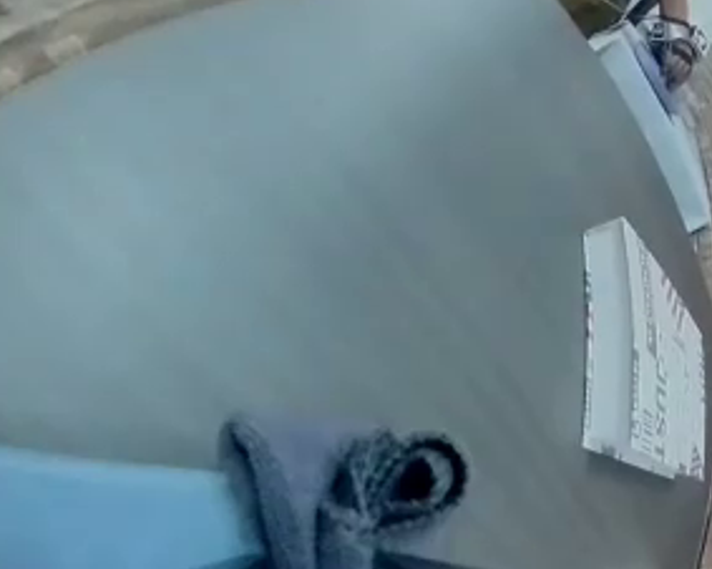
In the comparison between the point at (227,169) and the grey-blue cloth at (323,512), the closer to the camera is the grey-blue cloth at (323,512).
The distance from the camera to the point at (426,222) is 19.0cm.
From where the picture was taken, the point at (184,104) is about 13.9cm away.
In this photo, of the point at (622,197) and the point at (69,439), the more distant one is the point at (622,197).
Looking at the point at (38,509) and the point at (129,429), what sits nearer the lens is the point at (38,509).
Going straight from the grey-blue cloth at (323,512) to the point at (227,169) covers 12.3cm.
